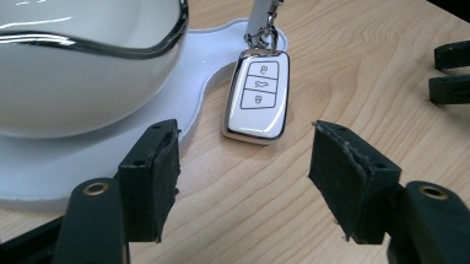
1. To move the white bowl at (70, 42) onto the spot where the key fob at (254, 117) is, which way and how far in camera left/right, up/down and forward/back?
right 73 millimeters, down 23 millimeters, forward 83 millimeters
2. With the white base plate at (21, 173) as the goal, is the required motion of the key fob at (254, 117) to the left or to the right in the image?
left
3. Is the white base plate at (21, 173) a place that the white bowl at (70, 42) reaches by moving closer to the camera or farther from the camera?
farther
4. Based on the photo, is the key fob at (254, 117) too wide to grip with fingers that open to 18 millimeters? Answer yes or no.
yes
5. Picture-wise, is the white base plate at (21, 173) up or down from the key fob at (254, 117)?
down
